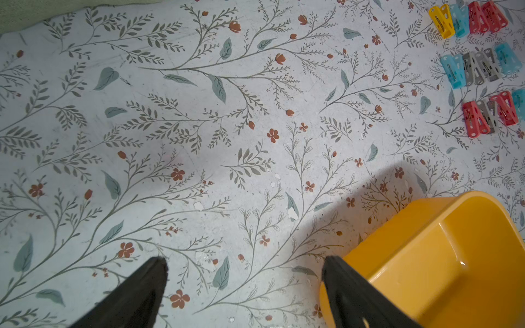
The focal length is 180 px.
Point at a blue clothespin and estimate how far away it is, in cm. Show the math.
Position in the image: (451, 62)
Edges: (450, 55), (456, 88)
Apparent size = sqrt((456 - 450)^2 + (88 - 55)^2) = 34 px
Real size: about 5.5 cm
Depth = focal length * real size / apparent size = 180 * 5.5 / 34 = 29.1 cm
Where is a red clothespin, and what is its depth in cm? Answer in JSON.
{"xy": [471, 113], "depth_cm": 31.4}
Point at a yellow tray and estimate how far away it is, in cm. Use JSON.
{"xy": [442, 258], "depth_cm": 26.9}
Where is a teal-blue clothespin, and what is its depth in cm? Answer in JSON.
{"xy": [458, 12], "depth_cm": 33.8}
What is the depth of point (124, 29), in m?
0.225
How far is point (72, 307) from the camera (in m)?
0.183
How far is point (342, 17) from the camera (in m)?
0.289
